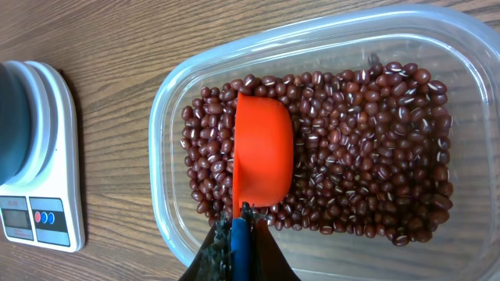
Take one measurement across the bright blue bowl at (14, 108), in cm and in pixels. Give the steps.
Physical size ≈ 10.0 cm
Edge pixels: (15, 77), (15, 174)
Size in the image = 174 - 77 = 97 px
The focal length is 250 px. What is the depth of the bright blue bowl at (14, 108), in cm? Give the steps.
Distance from the camera = focal length · physical size / size in the image = 250 · 10.0 / 97 = 25.8 cm
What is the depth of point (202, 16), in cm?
21.8
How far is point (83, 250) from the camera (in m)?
0.287
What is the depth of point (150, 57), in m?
0.244
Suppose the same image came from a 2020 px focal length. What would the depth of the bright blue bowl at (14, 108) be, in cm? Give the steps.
Distance from the camera = focal length · physical size / size in the image = 2020 · 10.0 / 97 = 208.2 cm
